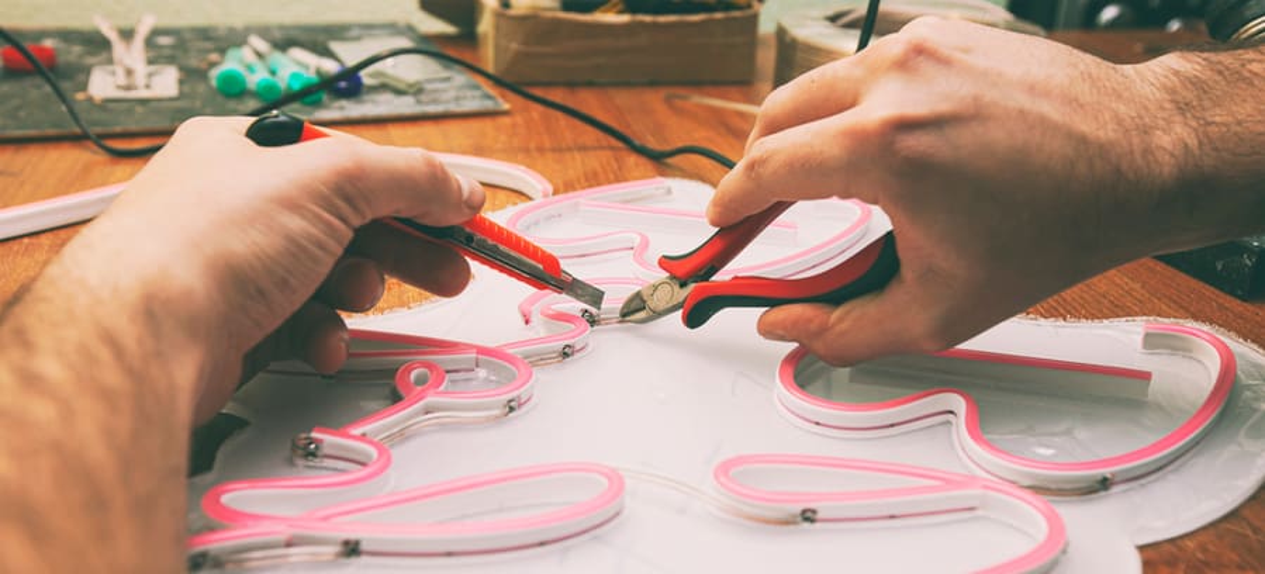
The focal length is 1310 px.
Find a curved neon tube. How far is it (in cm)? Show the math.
Position in the image: (1018, 463)
Opposite edges: (785, 412), (1224, 404)
Size in the image = √((1224 − 785)² + (412 − 404)²) = 439 px
Real size ≈ 18.6 cm
Distance from the camera = focal length × real size ÷ size in the image = 1310 × 18.6 ÷ 439 = 55.5 cm
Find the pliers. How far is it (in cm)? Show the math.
Position in the image: (752, 289)
Opposite edges: (625, 300), (898, 260)
Size in the image = √((898 − 625)² + (300 − 260)²) = 276 px
Real size ≈ 12.8 cm
Distance from the camera = focal length × real size ÷ size in the image = 1310 × 12.8 ÷ 276 = 60.8 cm
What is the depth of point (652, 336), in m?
0.63
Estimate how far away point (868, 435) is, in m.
0.56
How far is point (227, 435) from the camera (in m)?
0.53
